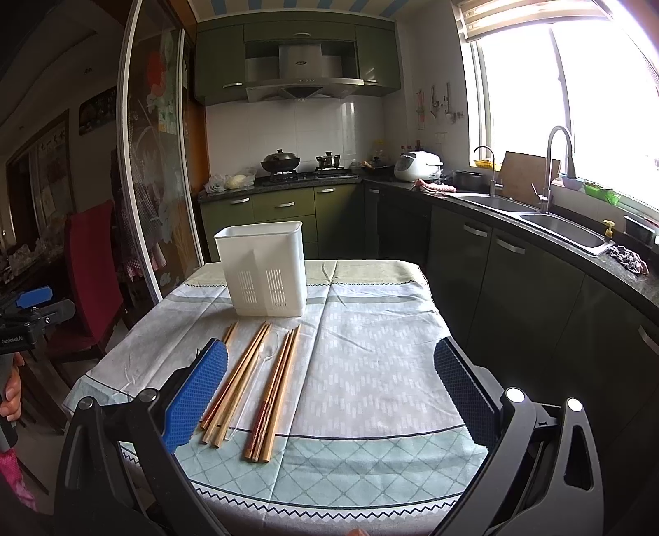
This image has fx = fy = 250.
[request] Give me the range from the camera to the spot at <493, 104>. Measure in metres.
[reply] 1.140 m, roughly.
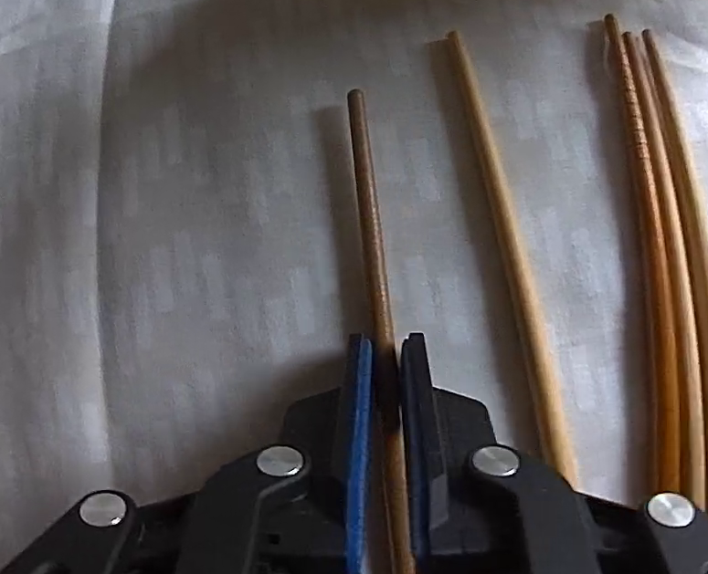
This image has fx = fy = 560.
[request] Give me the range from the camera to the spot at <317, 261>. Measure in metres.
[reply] 0.137 m, roughly.
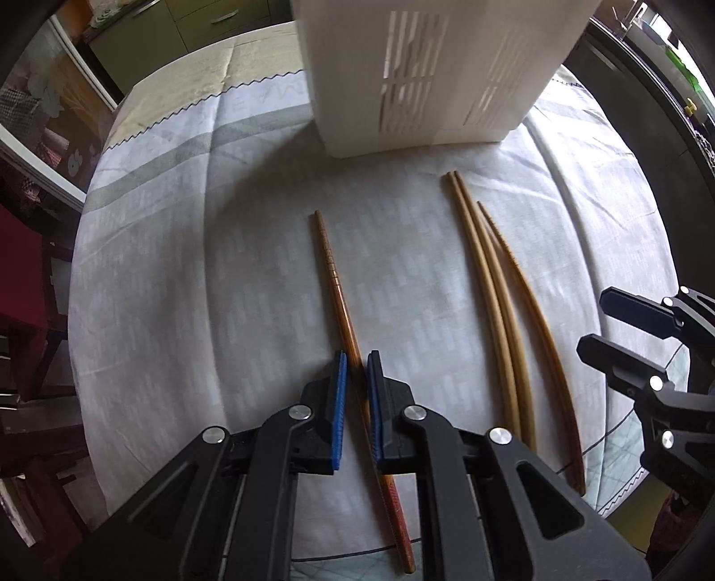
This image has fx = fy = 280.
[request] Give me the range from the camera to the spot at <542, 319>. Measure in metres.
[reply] 0.131 m, roughly.
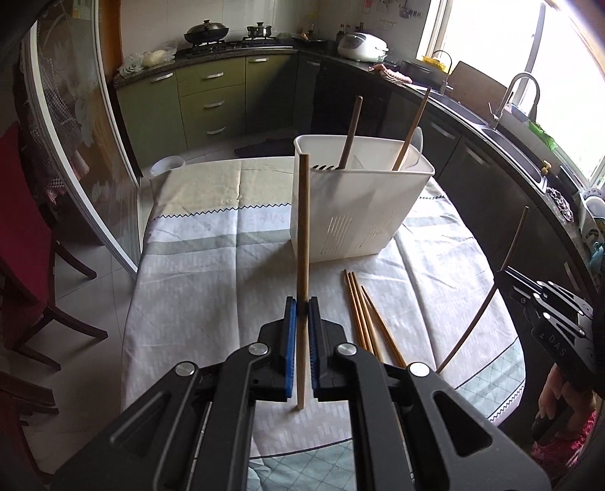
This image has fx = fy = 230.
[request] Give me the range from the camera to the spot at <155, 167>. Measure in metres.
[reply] 1.218 m, roughly.
